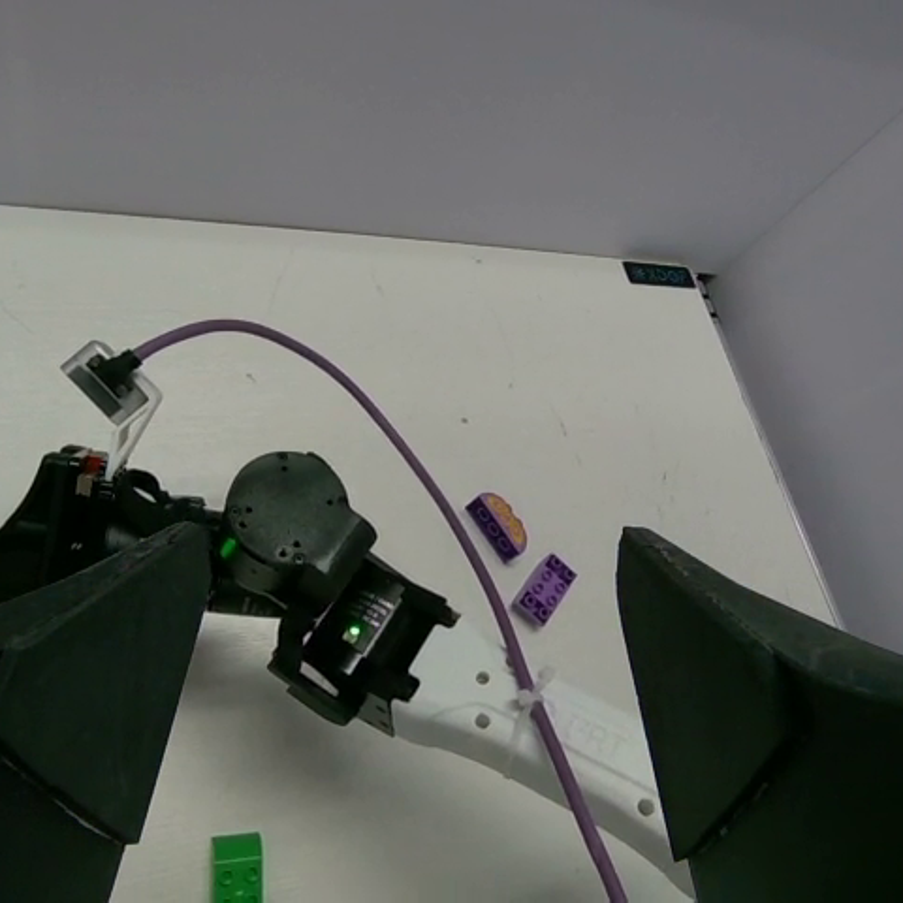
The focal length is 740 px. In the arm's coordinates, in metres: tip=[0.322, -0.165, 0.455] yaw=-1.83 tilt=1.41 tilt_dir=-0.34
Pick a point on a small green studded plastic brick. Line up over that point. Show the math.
Small green studded plastic brick: at (237, 851)
Going straight down, the gripper lands at: (170, 769)
Offset right in the picture ≈ 0.050 m
Offset up in the picture ≈ -0.050 m
Picture right, in the arm's axes = (cos(yaw), sin(yaw)) = (cos(-1.83), sin(-1.83)) = (-0.256, -0.967)
Picture up, in the arm's axes = (-sin(yaw), cos(yaw)) = (0.967, -0.256)
Move = offset right * picture right + offset up * picture up = 0.050 * (-0.256, -0.967) + (-0.050) * (0.967, -0.256) = (-0.061, -0.036) m
Goal = tip + move = (0.322, -0.165) + (-0.061, -0.036) = (0.261, -0.201) m
Length of the move = sqrt((-0.061)^2 + (-0.036)^2) = 0.071 m
Lined up already (within 0.02 m)? 0.071 >= 0.02, so no
